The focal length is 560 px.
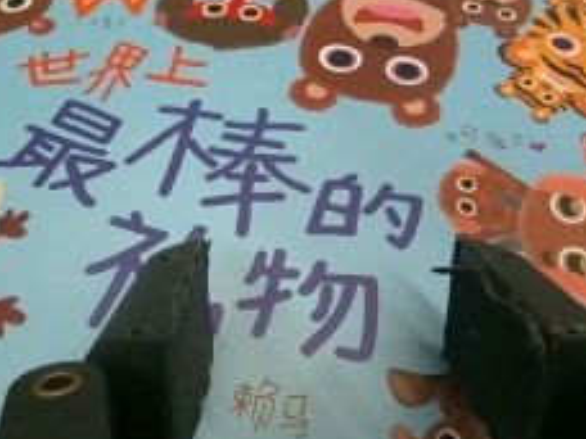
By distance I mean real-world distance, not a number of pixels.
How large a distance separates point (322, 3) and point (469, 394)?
0.399 ft

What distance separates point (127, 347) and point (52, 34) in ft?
0.41

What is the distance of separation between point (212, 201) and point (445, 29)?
0.286 ft

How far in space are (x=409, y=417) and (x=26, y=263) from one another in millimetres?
85

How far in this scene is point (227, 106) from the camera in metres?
0.14

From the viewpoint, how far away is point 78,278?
0.381ft

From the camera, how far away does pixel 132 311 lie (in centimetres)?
7.3

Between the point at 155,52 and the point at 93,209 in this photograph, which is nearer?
the point at 93,209

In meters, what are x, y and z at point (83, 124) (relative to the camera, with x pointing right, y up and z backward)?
(-0.053, 0.024, -0.141)

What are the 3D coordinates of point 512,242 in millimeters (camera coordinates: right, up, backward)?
(48, -5, -122)

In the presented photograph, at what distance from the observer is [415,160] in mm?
135

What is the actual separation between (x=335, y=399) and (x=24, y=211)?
81 millimetres

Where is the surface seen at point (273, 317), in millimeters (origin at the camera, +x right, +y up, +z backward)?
(-4, -20, -112)

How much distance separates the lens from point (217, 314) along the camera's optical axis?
112mm

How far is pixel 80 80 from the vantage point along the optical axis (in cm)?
15.0

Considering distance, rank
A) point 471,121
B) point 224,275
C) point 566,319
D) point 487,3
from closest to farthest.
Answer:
point 566,319 → point 224,275 → point 471,121 → point 487,3

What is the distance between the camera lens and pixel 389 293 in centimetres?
11.5

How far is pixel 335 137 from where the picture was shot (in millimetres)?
139

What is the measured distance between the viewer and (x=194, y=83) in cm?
15.0

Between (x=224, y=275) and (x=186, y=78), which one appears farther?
(x=186, y=78)

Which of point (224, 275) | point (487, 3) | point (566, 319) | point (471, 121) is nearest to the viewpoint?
point (566, 319)

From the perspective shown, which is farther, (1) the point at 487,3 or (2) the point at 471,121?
(1) the point at 487,3
